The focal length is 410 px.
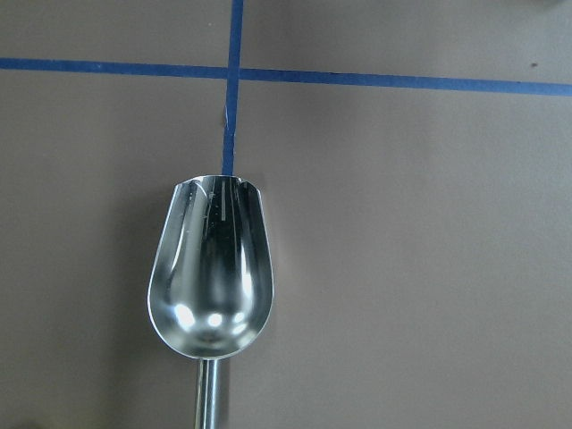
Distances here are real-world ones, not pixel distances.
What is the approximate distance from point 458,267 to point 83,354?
33.9cm

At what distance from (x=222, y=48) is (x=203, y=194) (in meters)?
0.131

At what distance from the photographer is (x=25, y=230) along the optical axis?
0.366 m

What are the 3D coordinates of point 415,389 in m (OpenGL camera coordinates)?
(0.112, -0.154, -0.362)

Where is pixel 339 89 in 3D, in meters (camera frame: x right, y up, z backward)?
(0.046, 0.108, -0.363)

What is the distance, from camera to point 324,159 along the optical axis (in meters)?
0.363

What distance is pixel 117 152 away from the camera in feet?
1.199

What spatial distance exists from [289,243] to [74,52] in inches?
10.04

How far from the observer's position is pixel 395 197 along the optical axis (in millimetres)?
362

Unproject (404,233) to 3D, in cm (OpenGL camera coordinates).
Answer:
(10.3, -1.8, -36.2)

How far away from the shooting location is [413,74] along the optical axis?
0.362m

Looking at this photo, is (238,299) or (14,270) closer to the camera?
(238,299)

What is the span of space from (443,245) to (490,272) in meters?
0.047

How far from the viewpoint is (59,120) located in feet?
1.200

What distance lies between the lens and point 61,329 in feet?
1.200

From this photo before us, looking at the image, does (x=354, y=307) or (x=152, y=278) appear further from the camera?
(x=354, y=307)

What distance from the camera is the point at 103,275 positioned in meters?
0.366

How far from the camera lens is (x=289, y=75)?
0.363 meters

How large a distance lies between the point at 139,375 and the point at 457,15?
42.2cm

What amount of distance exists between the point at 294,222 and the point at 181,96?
0.149m

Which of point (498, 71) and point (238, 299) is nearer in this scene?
point (238, 299)
